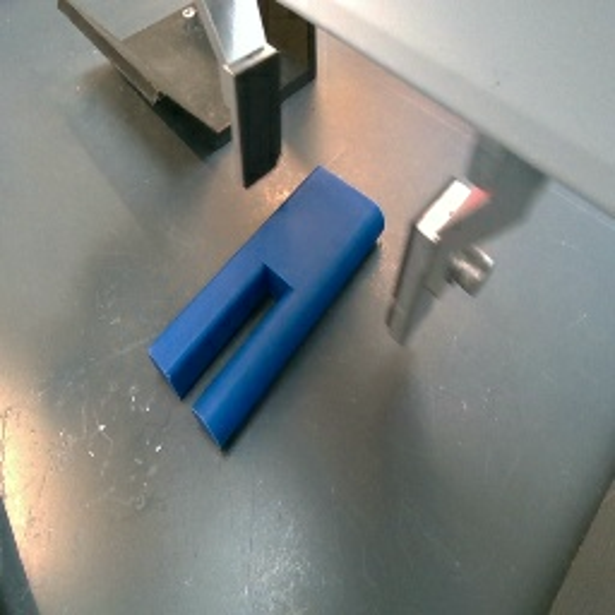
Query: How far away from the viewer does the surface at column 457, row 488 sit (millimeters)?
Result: 125 mm
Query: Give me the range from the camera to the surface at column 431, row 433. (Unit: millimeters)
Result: 134 mm
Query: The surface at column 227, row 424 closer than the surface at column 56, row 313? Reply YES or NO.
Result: YES
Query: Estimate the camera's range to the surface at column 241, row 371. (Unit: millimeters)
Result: 132 mm
